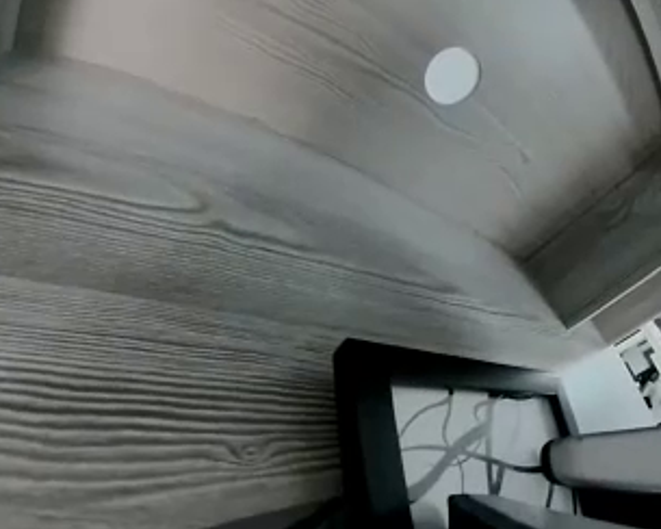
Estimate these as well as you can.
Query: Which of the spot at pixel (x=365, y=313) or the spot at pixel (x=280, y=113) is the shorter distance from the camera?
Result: The spot at pixel (x=365, y=313)
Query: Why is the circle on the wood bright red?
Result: It isn't red; it's white.
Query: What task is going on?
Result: No clear task can be made out; the camera is just close to some wood-grain furniture.
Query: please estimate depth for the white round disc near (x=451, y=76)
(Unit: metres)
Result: 0.250 metres
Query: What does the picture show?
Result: A tilted close view of grey wood-grain surfaces with a white circle on one of them, and a black frame with cables visible through it at the lower right.
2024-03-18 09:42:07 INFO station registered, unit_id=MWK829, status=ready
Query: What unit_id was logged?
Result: MWK829
